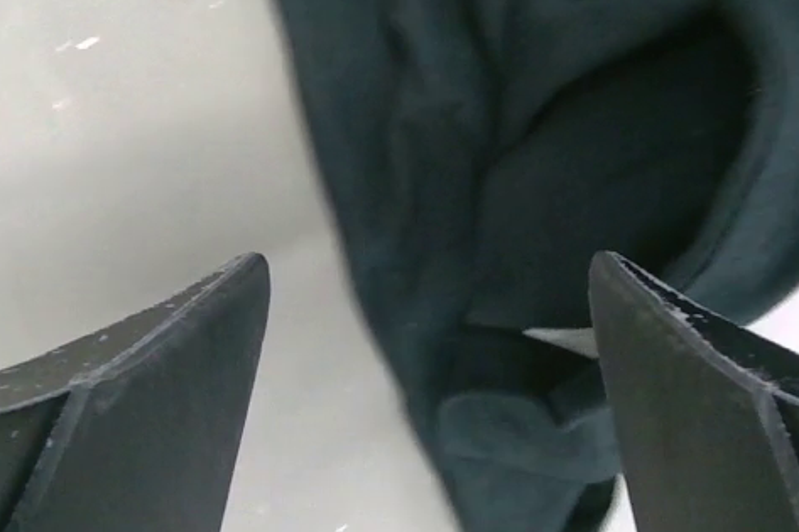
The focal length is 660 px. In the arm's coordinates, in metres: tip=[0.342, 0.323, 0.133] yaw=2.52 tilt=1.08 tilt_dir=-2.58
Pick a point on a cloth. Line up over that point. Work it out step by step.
Cloth: pixel (615, 19)
Going straight down, the gripper lands at: (249, 253)
Offset right in the picture ≈ 0.087 m
Offset up in the picture ≈ 0.080 m
Picture right, in the arm's axes = (cos(yaw), sin(yaw)) = (cos(2.52), sin(2.52)) = (-0.813, 0.582)
Picture up, in the arm's axes = (-sin(yaw), cos(yaw)) = (-0.582, -0.813)
Move = offset right × picture right + offset up × picture up = 0.087 × (-0.813, 0.582) + 0.080 × (-0.582, -0.813) = (-0.117, -0.014) m
New position = tip + move = (0.342, 0.323) + (-0.117, -0.014) = (0.225, 0.309) m
Distance to move = √((-0.117)² + (-0.014)²) = 0.118 m
Lined up before the move (within 0.02 m)? 0.118 ≥ 0.02, so no
